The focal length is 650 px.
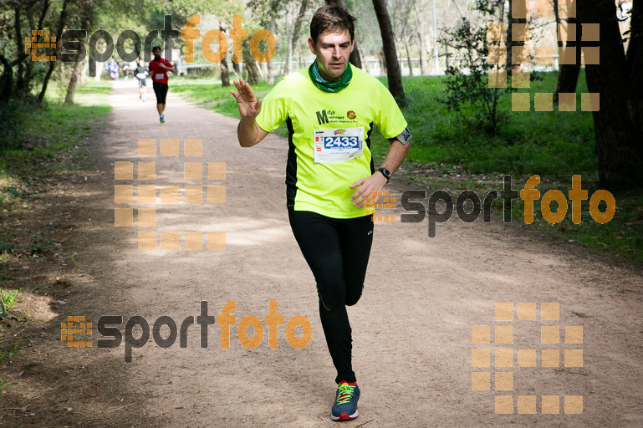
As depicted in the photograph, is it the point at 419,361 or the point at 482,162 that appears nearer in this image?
the point at 419,361

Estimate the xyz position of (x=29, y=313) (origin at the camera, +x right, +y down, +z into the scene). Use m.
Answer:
(-2.65, 0.90, 5.91)

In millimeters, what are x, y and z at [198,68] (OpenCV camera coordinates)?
(-14865, -17647, 78606)

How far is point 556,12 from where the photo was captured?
2296cm

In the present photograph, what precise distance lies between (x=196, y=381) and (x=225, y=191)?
6.41m

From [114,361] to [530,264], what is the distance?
435 centimetres

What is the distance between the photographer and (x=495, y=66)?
13.7 metres

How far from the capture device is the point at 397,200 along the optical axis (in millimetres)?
9968

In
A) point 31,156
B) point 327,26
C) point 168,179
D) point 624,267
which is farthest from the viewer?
point 31,156

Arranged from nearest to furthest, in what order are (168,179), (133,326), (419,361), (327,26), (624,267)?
(327,26)
(419,361)
(133,326)
(624,267)
(168,179)

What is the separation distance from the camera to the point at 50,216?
9.46m

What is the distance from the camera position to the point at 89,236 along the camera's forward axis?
827 cm

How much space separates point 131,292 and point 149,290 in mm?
164

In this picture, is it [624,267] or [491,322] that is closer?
[491,322]

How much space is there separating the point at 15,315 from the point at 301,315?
8.49 feet

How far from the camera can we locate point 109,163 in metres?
13.7

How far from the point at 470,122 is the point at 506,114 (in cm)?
85

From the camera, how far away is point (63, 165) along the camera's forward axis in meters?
13.6

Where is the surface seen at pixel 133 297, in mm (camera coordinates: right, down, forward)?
(-1774, 784, 6125)

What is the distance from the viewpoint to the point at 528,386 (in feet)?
13.8

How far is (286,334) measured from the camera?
524 centimetres

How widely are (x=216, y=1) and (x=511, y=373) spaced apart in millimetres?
34288

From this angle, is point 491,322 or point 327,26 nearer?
point 327,26
